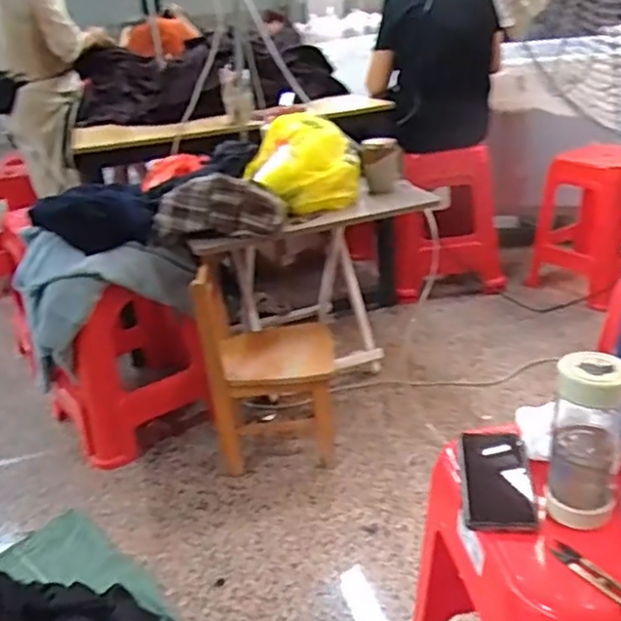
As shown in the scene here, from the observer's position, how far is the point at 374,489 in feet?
4.810

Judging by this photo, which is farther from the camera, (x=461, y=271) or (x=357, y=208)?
(x=461, y=271)

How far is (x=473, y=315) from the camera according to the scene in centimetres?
223.1

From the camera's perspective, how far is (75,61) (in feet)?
7.303

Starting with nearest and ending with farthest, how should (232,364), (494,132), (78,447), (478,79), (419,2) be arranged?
(232,364), (78,447), (419,2), (478,79), (494,132)

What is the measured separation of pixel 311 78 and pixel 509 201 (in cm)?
92.4

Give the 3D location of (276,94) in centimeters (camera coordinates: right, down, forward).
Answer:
(-11.0, -69.8, 212.2)

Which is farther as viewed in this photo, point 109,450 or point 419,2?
point 419,2

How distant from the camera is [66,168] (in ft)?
7.819

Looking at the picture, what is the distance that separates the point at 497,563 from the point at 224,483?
0.949 m

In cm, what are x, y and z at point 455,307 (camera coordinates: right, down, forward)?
(51.1, -1.0, 231.1)

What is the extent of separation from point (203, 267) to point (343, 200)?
1.331ft

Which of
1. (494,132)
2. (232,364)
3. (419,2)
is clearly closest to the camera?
(232,364)

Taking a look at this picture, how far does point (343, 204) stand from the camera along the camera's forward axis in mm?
1612

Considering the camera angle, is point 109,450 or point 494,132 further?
point 494,132

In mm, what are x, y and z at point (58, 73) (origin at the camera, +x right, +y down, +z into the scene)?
(-879, -824, 2282)

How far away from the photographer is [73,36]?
2156mm

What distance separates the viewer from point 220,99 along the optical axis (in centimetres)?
190.0

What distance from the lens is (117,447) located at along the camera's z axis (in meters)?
1.632

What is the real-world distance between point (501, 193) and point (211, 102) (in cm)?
124.6

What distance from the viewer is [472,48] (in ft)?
6.926

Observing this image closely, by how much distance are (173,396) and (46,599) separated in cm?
60.0

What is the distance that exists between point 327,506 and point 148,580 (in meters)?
0.401
